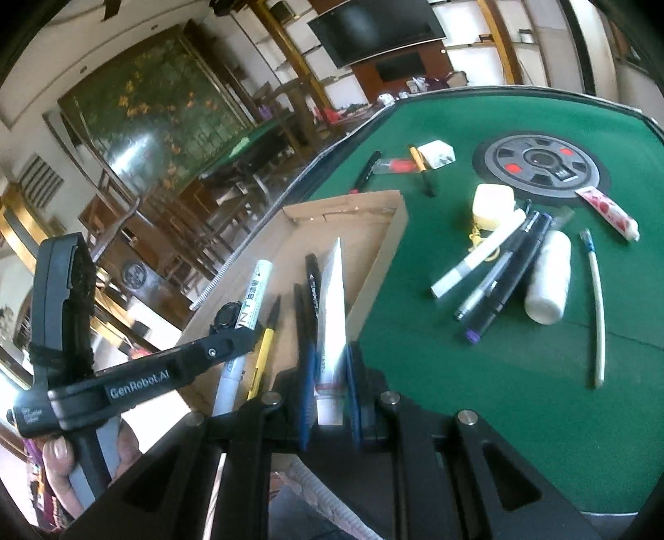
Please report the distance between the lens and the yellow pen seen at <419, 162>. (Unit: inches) 13.5 inches
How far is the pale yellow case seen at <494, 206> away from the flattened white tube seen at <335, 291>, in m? 0.204 meters
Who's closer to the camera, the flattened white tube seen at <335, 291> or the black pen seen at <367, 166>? the flattened white tube
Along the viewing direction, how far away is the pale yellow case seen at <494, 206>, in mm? 220 millimeters
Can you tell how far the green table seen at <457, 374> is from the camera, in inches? 6.6 inches
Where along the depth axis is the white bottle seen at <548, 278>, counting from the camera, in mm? 138 millimeters
